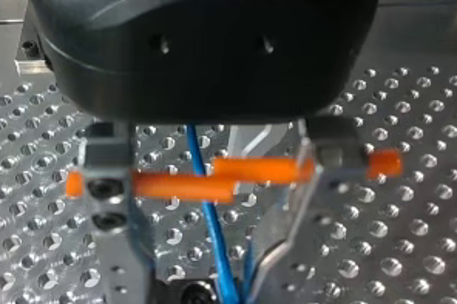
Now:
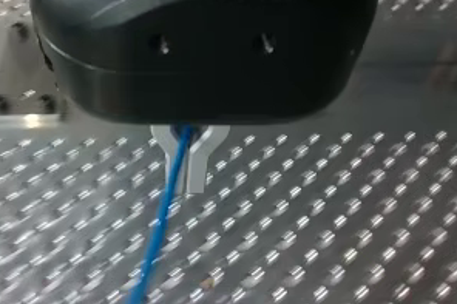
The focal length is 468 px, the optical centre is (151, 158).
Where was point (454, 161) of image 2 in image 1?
out of view
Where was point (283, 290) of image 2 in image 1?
hidden
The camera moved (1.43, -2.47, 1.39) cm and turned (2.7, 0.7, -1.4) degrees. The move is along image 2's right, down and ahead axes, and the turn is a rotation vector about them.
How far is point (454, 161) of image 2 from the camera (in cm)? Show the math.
Same point in image 1: out of view, so can't triangulate
Depth by eye ≈ 28.1 cm
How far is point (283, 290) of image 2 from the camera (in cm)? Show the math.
Same point in image 1: hidden, so can't triangulate
Depth by eye ≈ 22.9 cm
